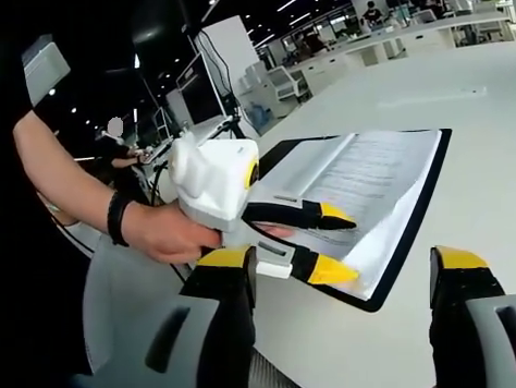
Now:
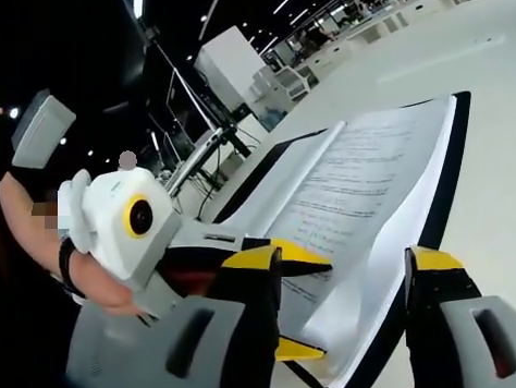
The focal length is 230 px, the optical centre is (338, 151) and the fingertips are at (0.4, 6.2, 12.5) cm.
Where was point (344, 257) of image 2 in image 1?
[364, 221]
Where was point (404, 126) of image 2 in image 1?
[403, 145]
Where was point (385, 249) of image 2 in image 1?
[393, 220]
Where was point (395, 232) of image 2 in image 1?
[398, 209]
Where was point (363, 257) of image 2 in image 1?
[378, 221]
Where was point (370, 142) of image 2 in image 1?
[378, 151]
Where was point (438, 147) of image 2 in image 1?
[426, 164]
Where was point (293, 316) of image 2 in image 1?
[330, 256]
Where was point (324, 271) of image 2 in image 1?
[350, 228]
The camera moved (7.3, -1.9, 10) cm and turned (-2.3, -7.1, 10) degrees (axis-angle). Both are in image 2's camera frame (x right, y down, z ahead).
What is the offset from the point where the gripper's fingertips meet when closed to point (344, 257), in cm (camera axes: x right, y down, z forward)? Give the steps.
Same point in image 1: (364, 221)
Lens distortion: small
Corrected for the turn = (364, 221) rotated by (2.3, 7.1, -10) degrees = (404, 205)
Disparity in x = 404 - 344 = 60 px
Pixels from centre = 404 - 338 = 66 px
Depth = (focal length · move right - pixels from centre · move ahead) / disparity = (230 · 7.3 - 66 · 10) / 60 = (1679 - 660) / 60 = 1019 / 60 = 17.0 cm
Right of the camera ≈ 0.5 cm
Down from the camera ≈ 8.4 cm
From the fingertips = (right, down, depth) - fingertips = (0.5, 8.4, 17.0) - (0.4, 6.2, 12.5) = (0.1, 2.2, 4.5) cm
Would the fingertips close on that exact spot? no
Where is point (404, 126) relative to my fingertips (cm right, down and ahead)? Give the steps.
Same point in image 1: (403, 145)
Lens distortion: small
Corrected for the turn = (403, 145) rotated by (2.3, 7.1, -10) degrees = (432, 121)
Disparity in x = 432 - 404 = 28 px
Pixels from centre = 432 - 338 = 94 px
Depth = (focal length · move right - pixels from centre · move ahead) / disparity = (230 · 7.3 - 94 · 10) / 28 = (1679 - 940) / 28 = 739 / 28 = 26.4 cm
Right of the camera ≈ 7.8 cm
Down from the camera ≈ -2.9 cm
From the fingertips = (right, down, depth) - fingertips = (7.8, -2.9, 26.4) - (0.4, 6.2, 12.5) = (7.4, -9.1, 13.9) cm
Would the fingertips close on that exact spot? no
